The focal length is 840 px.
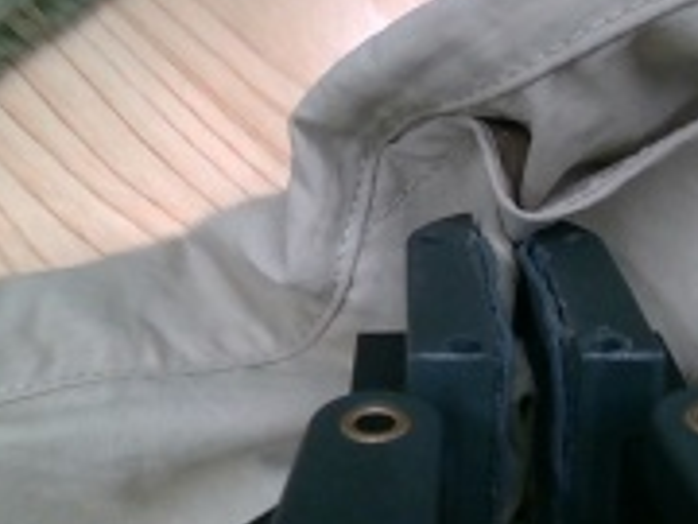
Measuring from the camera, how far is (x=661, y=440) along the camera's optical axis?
0.222 feet

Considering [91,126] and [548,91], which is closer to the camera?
[548,91]

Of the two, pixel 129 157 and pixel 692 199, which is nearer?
pixel 692 199

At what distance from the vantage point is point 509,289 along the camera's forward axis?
9.6 cm

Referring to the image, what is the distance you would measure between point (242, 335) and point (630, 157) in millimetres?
54

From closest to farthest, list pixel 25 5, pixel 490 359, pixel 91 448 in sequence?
pixel 490 359 < pixel 91 448 < pixel 25 5

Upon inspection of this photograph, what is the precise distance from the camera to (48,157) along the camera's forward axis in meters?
0.144

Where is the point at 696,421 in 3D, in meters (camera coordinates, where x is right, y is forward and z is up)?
(0.029, 0.069, -0.013)

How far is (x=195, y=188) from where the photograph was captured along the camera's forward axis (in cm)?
13.9

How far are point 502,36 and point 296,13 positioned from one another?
0.051 meters

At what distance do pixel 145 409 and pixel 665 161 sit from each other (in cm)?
7.2

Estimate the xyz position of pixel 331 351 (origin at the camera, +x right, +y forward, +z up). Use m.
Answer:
(-0.002, 0.102, -0.011)

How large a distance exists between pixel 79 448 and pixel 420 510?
5.3 centimetres

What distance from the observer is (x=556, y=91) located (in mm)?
104

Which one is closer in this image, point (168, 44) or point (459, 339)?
point (459, 339)

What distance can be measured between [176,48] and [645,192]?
0.085 meters

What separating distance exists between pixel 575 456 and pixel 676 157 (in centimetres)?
4.7

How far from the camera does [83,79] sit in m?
0.148

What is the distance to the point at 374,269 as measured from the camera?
10.5cm

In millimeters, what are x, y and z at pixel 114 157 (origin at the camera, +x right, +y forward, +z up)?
(-38, 143, 17)

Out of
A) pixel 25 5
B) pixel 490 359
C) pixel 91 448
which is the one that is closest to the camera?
pixel 490 359

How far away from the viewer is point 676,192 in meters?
0.104

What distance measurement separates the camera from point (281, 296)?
106 millimetres
